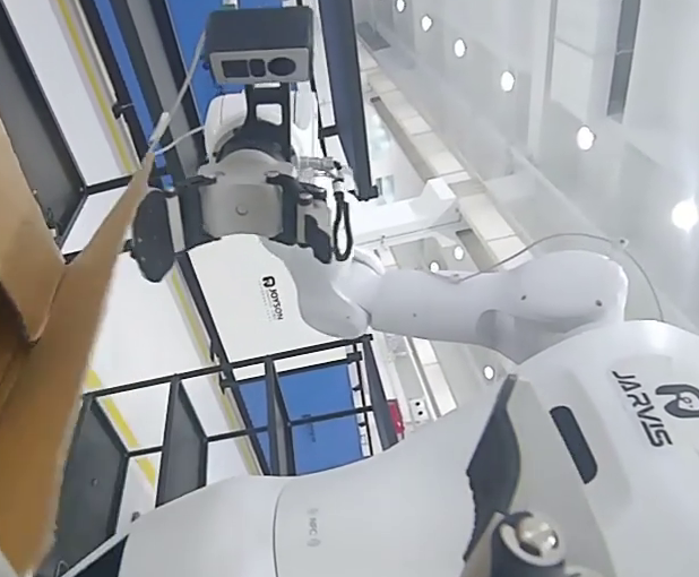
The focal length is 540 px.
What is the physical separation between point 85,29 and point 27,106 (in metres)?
1.915

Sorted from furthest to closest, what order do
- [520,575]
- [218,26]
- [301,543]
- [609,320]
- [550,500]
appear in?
[609,320]
[301,543]
[218,26]
[550,500]
[520,575]

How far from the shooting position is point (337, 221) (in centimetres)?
43.4

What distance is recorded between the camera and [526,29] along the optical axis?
5819 mm

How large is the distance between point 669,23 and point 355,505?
17.605ft

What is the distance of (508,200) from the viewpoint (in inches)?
237.41

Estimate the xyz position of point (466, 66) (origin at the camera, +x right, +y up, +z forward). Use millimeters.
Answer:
(1247, 2412, 6570)

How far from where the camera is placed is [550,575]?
0.074 metres

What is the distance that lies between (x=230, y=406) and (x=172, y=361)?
0.898 meters

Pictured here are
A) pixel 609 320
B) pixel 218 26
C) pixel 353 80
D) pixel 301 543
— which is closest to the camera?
pixel 218 26

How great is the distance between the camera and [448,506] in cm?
46.0

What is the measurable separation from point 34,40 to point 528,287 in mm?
2459

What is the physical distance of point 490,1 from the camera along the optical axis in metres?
6.032

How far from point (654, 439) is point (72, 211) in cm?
127.3

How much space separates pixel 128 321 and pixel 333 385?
5.503 ft

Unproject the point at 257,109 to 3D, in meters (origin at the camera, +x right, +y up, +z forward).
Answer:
(-0.069, 0.134, 0.420)

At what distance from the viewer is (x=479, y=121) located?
6567 mm

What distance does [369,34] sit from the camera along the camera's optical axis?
683.5 centimetres

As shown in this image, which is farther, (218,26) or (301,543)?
(301,543)

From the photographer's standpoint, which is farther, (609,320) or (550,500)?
(609,320)

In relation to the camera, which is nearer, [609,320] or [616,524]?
[616,524]

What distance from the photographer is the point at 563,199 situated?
18.713 feet

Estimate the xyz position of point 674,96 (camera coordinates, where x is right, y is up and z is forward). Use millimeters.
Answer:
(2545, 1498, 4924)
